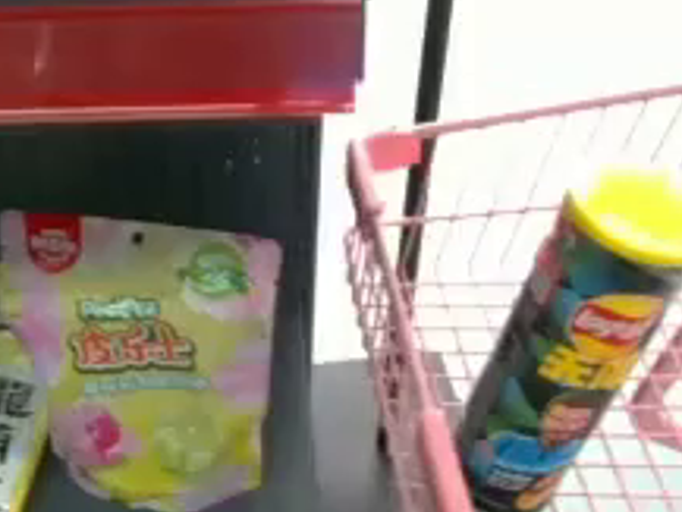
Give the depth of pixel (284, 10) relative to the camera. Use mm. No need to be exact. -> Approximately 364 millimetres.
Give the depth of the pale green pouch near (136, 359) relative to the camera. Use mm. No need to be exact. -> Approximately 621 millimetres.
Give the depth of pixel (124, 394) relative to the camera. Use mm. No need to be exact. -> Approximately 632 millimetres.
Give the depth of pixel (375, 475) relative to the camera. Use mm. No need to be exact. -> Approximately 1291 millimetres.
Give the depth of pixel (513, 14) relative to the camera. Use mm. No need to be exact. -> Approximately 2348 millimetres.
